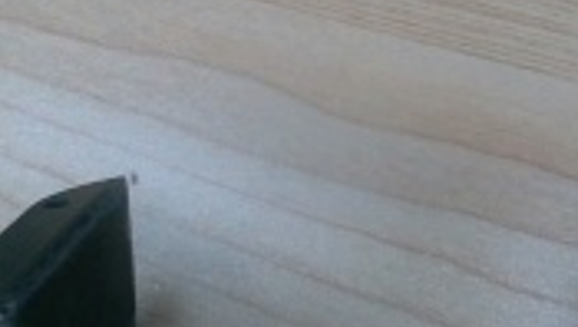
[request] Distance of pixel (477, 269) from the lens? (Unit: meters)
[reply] 0.106 meters.
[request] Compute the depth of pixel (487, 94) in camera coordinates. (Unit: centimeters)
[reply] 12.2 centimeters.
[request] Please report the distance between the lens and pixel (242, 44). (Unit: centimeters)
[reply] 13.0 centimeters.
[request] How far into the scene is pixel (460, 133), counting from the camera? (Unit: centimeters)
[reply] 11.8 centimeters.
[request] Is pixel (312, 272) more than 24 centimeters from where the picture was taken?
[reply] No.
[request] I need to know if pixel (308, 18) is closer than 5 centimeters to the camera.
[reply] No.
